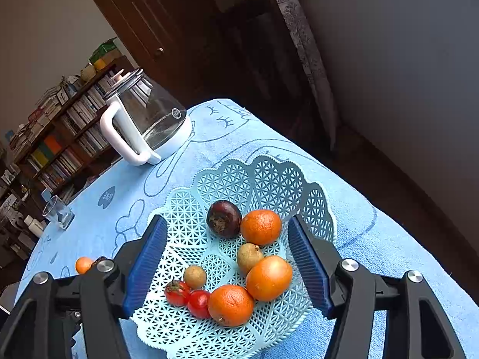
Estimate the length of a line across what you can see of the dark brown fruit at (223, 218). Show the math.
Real span ≈ 4.1 cm
Edges: (220, 237), (227, 200)
Span in pixels = √((227 − 220)² + (237 − 200)²) = 38 px
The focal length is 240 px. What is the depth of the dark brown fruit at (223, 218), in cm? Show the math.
Distance from the camera = focal length × real span ÷ span in pixels = 240 × 4.1 ÷ 38 = 25.9 cm
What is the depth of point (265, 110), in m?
1.340
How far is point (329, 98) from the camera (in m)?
1.036
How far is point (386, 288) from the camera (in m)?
0.060
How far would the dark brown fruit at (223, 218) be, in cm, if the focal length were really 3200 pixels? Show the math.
Distance from the camera = focal length × real span ÷ span in pixels = 3200 × 4.1 ÷ 38 = 345.3 cm
